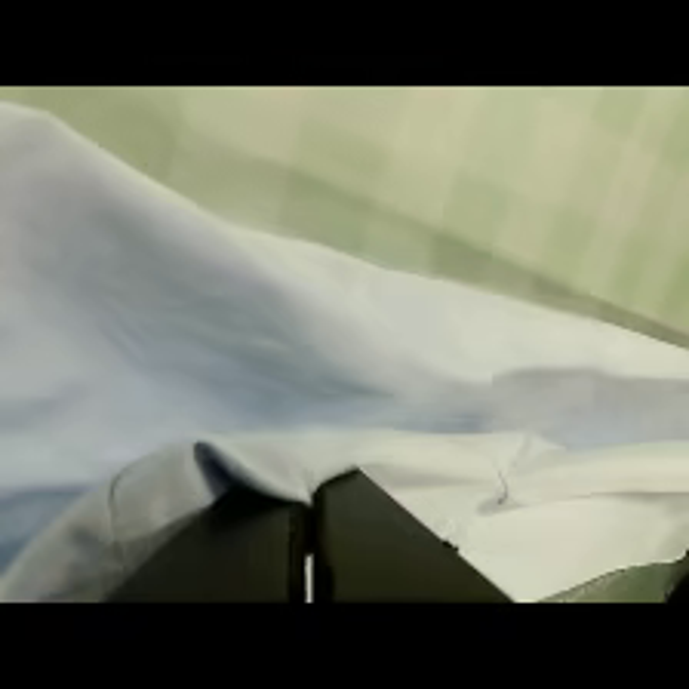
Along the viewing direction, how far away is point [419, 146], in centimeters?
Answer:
Approximately 24.6 cm.
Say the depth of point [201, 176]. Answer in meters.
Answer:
0.196 m.
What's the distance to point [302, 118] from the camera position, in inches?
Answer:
8.3 in from the camera.
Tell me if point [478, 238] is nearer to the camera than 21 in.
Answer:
yes
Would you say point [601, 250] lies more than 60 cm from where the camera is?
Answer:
no
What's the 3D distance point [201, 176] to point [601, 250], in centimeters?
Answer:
About 22.4 cm apart.
